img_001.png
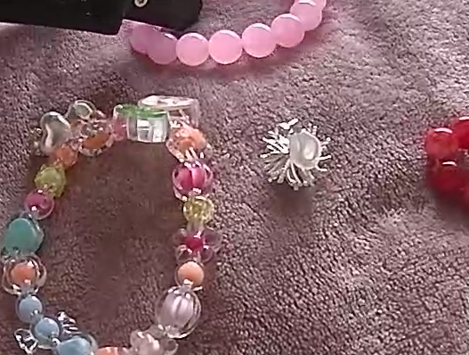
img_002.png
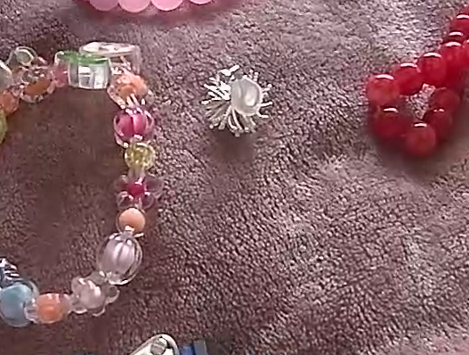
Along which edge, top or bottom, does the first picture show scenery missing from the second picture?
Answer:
top
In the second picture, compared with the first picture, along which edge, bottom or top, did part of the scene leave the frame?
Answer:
top
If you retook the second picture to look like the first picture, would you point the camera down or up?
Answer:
up
